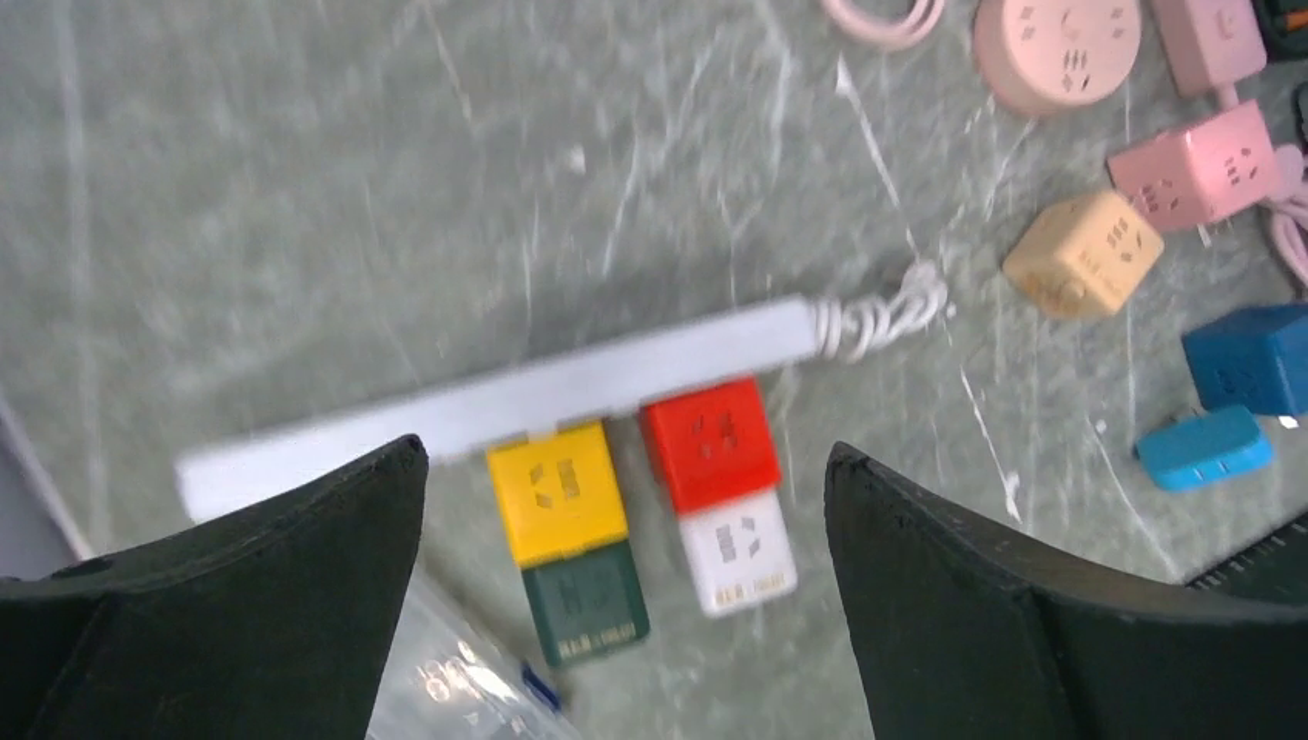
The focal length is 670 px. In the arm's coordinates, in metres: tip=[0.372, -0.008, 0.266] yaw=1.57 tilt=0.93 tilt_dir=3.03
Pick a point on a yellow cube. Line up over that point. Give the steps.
Yellow cube: pixel (551, 474)
Where the gripper would land: (583, 422)
Error right in the image: about -0.015 m
Error up in the image: about -0.026 m
Image right, in the arm's axes = (cos(yaw), sin(yaw)) = (cos(1.57), sin(1.57)) = (0.001, 1.000)
Image up, in the arm's axes = (-sin(yaw), cos(yaw)) = (-1.000, 0.001)
Move = error right * image right + error up * image up = -0.015 * (0.001, 1.000) + (-0.026) * (-1.000, 0.001) = (0.026, -0.015) m
Goal = tip + move = (0.372, -0.008) + (0.026, -0.015) = (0.398, -0.023) m
Length of the move = sqrt(0.026^2 + (-0.015)^2) = 0.030 m
Lined up before the move (within 0.02 m)? 0.030 >= 0.02, so no
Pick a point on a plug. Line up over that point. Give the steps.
Plug: pixel (1078, 262)
Where the gripper would land: (583, 422)
Error right in the image: about 0.289 m
Error up in the image: about 0.095 m
Image right, in the arm's axes = (cos(yaw), sin(yaw)) = (cos(1.57), sin(1.57)) = (0.001, 1.000)
Image up, in the arm's axes = (-sin(yaw), cos(yaw)) = (-1.000, 0.001)
Move = error right * image right + error up * image up = 0.289 * (0.001, 1.000) + 0.095 * (-1.000, 0.001) = (-0.095, 0.289) m
Goal = tip + move = (0.372, -0.008) + (-0.095, 0.289) = (0.277, 0.281) m
Length of the move = sqrt((-0.095)^2 + 0.289^2) = 0.304 m
Lined up before the move (within 0.02 m)? 0.304 >= 0.02, so no
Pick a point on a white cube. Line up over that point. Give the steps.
White cube: pixel (733, 532)
Where the gripper would land: (583, 422)
Error right in the image: about 0.081 m
Error up in the image: about -0.058 m
Image right, in the arm's axes = (cos(yaw), sin(yaw)) = (cos(1.57), sin(1.57)) = (0.001, 1.000)
Image up, in the arm's axes = (-sin(yaw), cos(yaw)) = (-1.000, 0.001)
Move = error right * image right + error up * image up = 0.081 * (0.001, 1.000) + (-0.058) * (-1.000, 0.001) = (0.058, 0.081) m
Goal = tip + move = (0.372, -0.008) + (0.058, 0.081) = (0.430, 0.073) m
Length of the move = sqrt(0.058^2 + 0.081^2) = 0.100 m
Lined up before the move (within 0.02 m)? 0.100 >= 0.02, so no
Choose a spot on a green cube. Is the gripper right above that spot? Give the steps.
Green cube: pixel (583, 589)
Where the gripper would land: (583, 422)
Error right in the image: about 0.002 m
Error up in the image: about -0.086 m
Image right, in the arm's axes = (cos(yaw), sin(yaw)) = (cos(1.57), sin(1.57)) = (0.001, 1.000)
Image up, in the arm's axes = (-sin(yaw), cos(yaw)) = (-1.000, 0.001)
Move = error right * image right + error up * image up = 0.002 * (0.001, 1.000) + (-0.086) * (-1.000, 0.001) = (0.086, 0.002) m
Goal = tip + move = (0.372, -0.008) + (0.086, 0.002) = (0.458, -0.006) m
Length of the move = sqrt(0.086^2 + 0.002^2) = 0.086 m
Lined up (within 0.02 m)? 0.086 >= 0.02, so no
